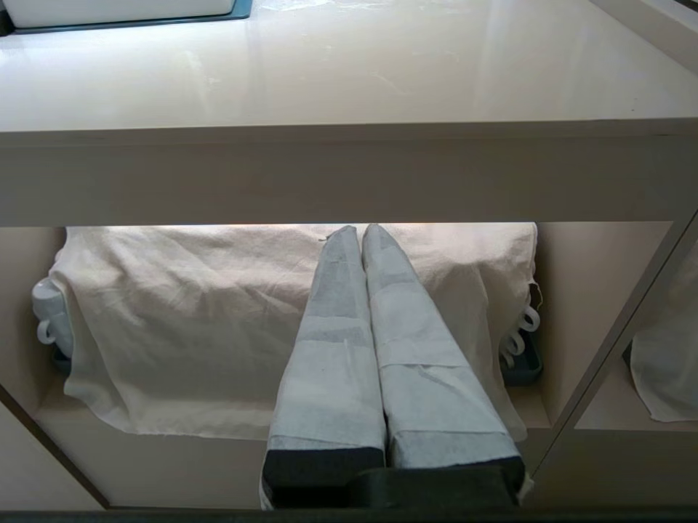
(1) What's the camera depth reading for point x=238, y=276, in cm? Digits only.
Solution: 70
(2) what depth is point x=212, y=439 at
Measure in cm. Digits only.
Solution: 74
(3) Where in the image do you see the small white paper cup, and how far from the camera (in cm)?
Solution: Not in frame
